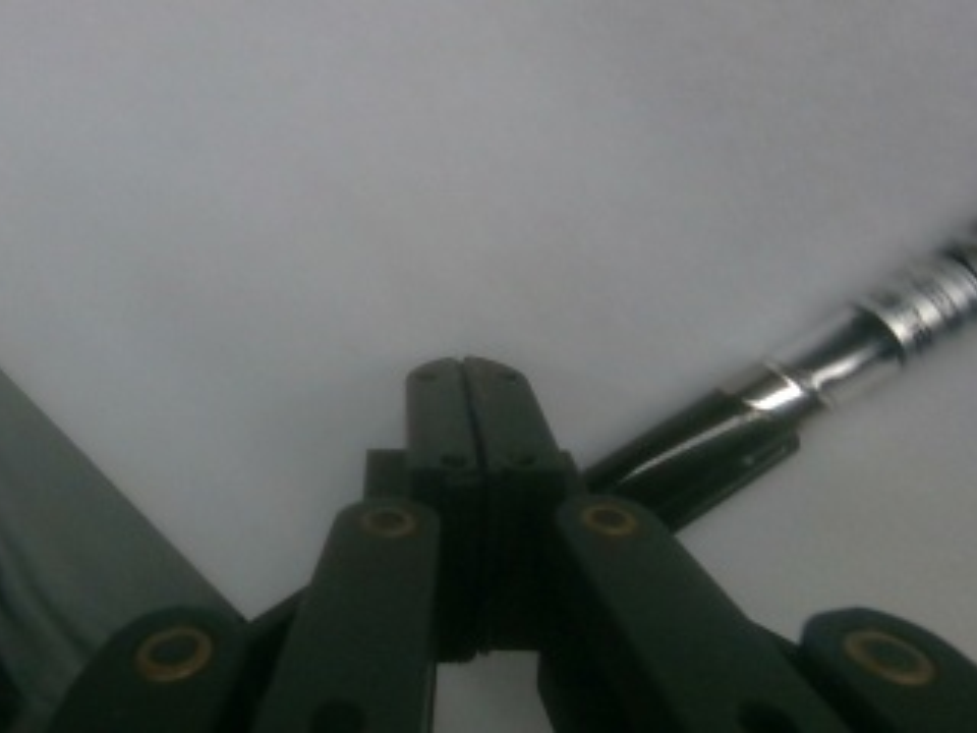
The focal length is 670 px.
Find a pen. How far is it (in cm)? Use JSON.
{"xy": [715, 447], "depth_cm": 10.8}
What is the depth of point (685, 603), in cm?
5.9
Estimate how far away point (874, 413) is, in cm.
10.8
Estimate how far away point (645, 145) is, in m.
0.111
